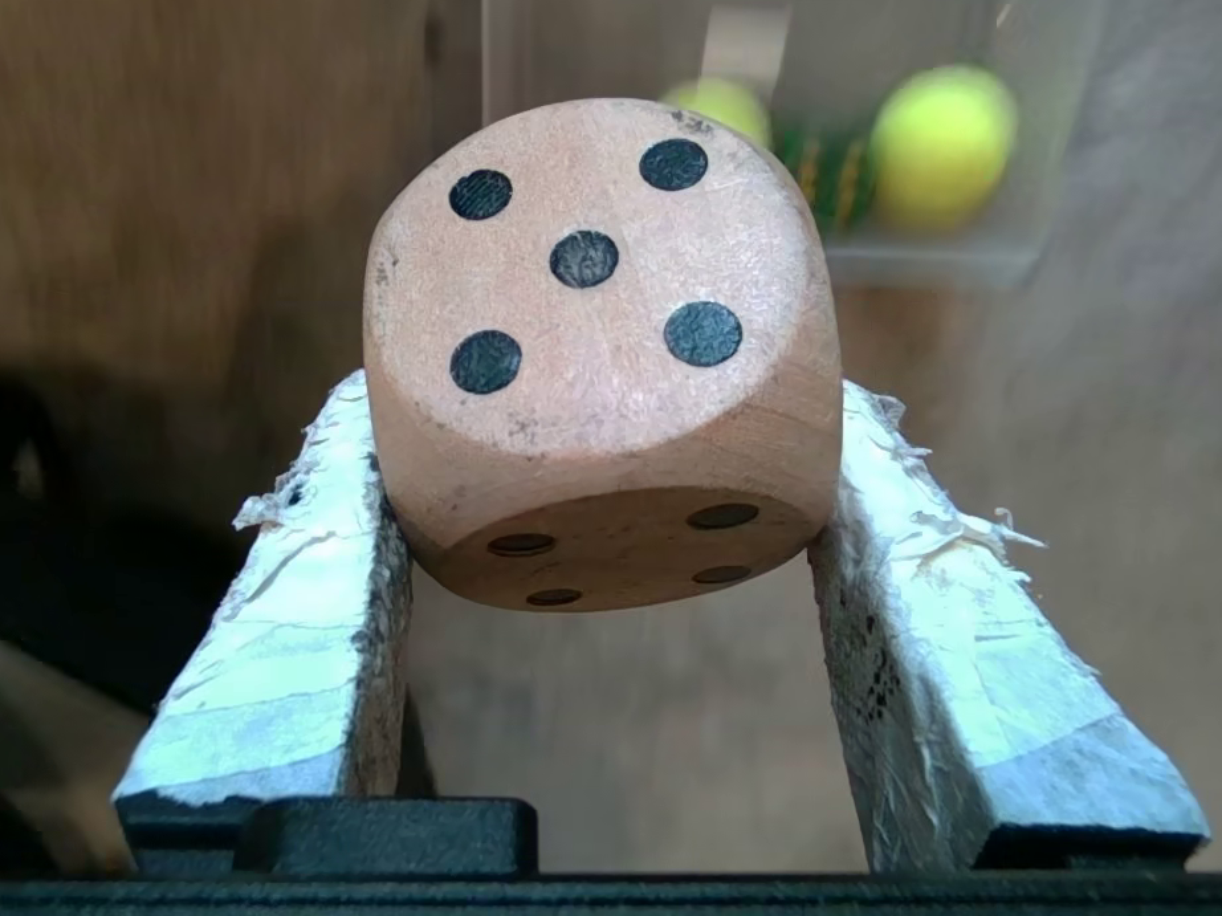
> Determine the physical width of the tennis ball at pixel (950, 115).
Options: 65 mm | 122 mm | 229 mm | 34 mm
65 mm
> Checking: how far is the tennis ball at pixel (950, 115) from my camera right now?
Options: 196 mm | 417 mm
417 mm
